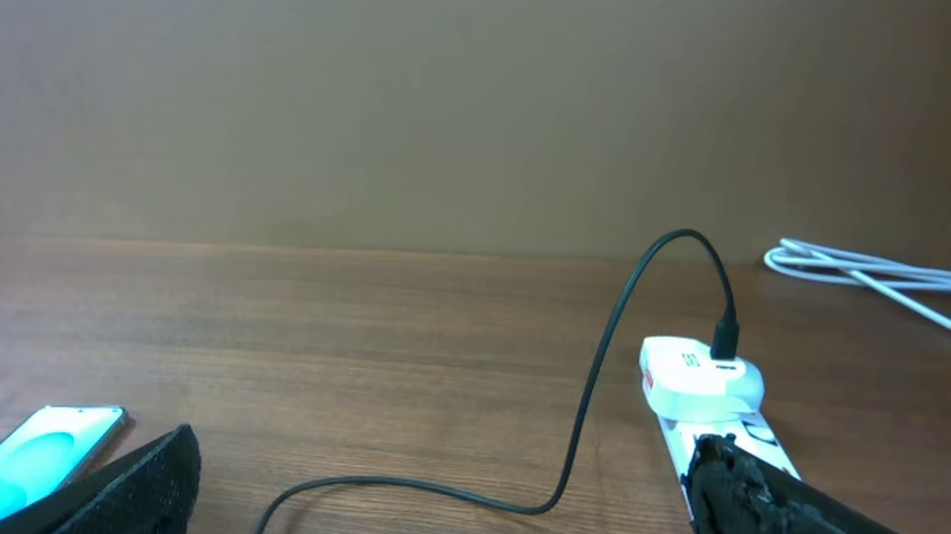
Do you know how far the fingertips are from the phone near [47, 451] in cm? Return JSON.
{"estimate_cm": 36.3}
